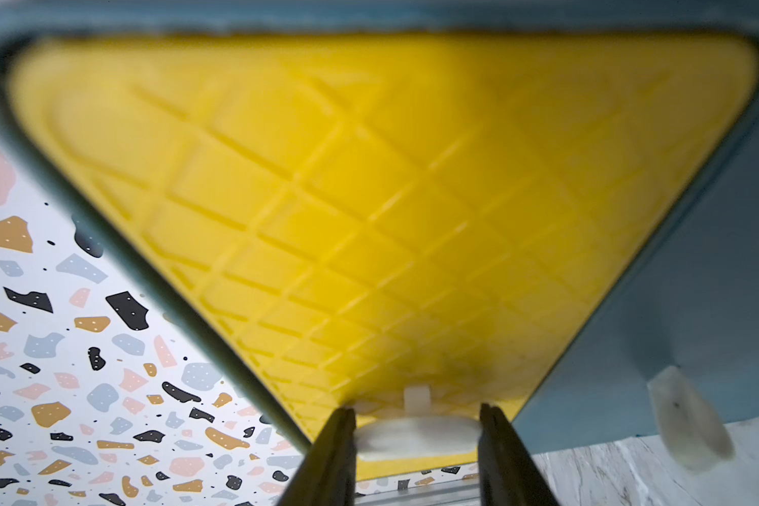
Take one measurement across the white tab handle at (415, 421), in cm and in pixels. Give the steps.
True size ≈ 2.8 cm
Edges: (364, 425), (472, 418)
Apparent size = sqrt((472 - 364)^2 + (425 - 418)^2) = 108 px
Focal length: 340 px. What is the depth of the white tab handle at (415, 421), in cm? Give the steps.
Depth = focal length * true size / apparent size = 340 * 2.8 / 108 = 8.8 cm
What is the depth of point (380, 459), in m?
0.091
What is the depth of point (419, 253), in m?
0.057
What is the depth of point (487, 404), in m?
0.101
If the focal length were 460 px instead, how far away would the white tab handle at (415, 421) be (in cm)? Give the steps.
Depth = focal length * true size / apparent size = 460 * 2.8 / 108 = 11.9 cm
